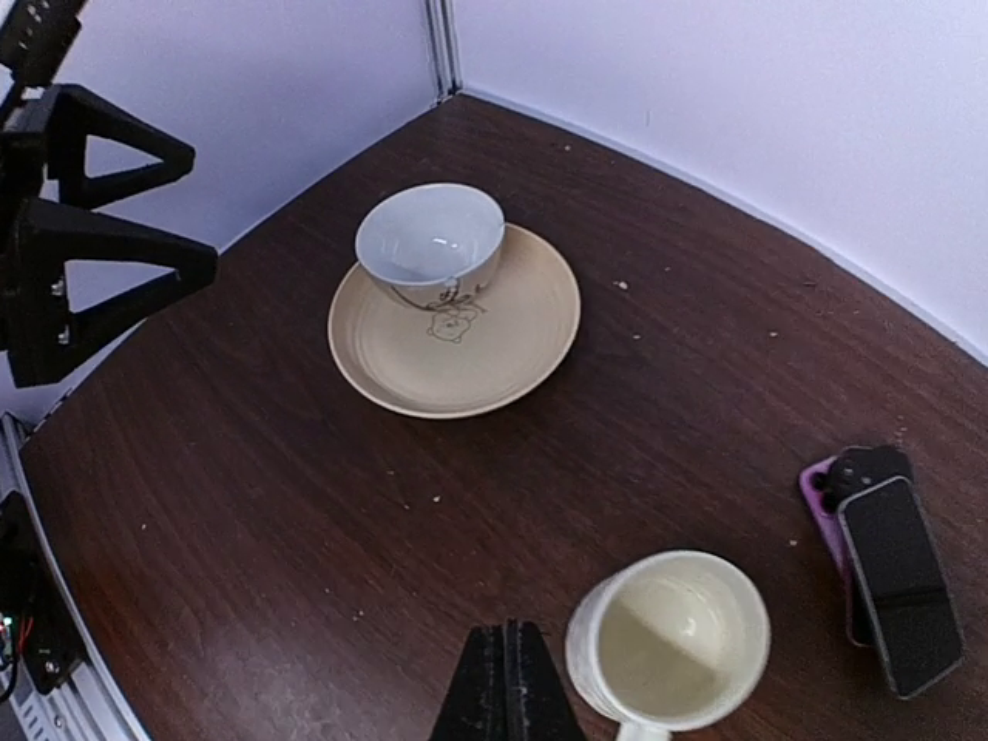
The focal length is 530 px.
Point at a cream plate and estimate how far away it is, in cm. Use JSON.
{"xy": [457, 362], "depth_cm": 40.2}
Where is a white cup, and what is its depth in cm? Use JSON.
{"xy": [429, 240], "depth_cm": 44.1}
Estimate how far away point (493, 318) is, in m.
0.42
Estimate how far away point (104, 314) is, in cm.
14.9
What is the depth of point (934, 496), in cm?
31.2
